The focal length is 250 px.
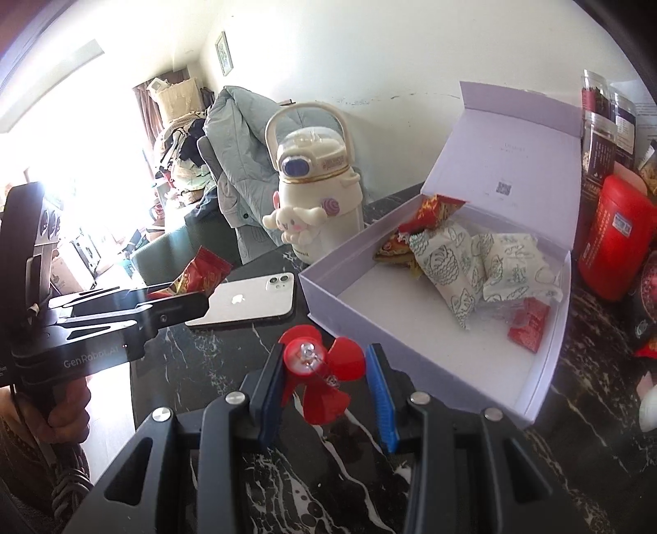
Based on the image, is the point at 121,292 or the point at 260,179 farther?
the point at 260,179

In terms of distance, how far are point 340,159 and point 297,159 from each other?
4.7 cm

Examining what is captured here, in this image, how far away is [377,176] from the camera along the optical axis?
2.763 feet

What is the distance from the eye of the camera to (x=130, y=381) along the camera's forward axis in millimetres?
236

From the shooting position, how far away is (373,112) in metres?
0.67

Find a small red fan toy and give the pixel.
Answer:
[320,369]

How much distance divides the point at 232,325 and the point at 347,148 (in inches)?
9.29

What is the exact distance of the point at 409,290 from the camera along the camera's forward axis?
268mm

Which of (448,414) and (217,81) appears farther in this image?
(217,81)

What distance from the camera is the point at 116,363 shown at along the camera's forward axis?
0.289ft

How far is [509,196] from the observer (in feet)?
0.81

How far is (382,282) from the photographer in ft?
0.94

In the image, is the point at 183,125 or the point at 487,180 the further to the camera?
the point at 183,125

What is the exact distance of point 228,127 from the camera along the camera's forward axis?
66.4 cm

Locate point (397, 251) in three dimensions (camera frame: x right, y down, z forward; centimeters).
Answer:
(7.9, -3.7, 27.1)

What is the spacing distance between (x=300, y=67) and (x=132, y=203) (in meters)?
3.03

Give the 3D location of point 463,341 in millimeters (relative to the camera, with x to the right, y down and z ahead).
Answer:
(129, 54, 208)

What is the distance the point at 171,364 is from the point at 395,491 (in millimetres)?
268
